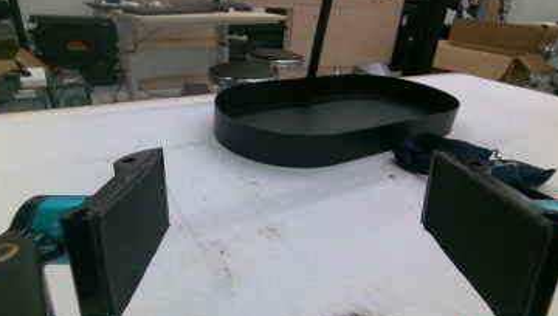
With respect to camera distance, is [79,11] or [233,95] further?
[79,11]

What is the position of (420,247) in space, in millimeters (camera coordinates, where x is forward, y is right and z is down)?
(208, 85, 54)

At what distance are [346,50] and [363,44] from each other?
8.86 inches

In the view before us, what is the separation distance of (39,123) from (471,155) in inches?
15.93

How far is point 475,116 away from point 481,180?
422 mm

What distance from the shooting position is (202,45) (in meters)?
1.931

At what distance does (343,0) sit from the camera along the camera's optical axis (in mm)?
2970

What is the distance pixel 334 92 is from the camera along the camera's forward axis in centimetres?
46.5

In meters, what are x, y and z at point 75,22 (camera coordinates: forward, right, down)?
(2.286, -1.448, -0.964)

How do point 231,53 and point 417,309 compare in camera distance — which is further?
point 231,53

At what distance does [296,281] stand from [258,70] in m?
1.440

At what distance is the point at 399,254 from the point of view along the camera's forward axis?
20.1 cm

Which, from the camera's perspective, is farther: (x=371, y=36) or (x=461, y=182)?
(x=371, y=36)

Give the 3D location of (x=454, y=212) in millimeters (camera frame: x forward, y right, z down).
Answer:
(91, 46, 15)

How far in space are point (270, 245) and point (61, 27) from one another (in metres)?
2.744

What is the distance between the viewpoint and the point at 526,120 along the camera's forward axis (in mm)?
456

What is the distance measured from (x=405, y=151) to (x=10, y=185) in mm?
307

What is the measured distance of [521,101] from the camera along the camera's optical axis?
0.541 metres

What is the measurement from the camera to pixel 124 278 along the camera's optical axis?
0.240 feet

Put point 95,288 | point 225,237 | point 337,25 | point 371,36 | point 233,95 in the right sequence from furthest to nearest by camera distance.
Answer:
point 371,36, point 337,25, point 233,95, point 225,237, point 95,288

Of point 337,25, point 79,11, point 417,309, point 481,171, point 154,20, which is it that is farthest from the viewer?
point 337,25

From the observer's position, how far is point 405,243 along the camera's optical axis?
210mm

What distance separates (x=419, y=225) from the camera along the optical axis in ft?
0.748
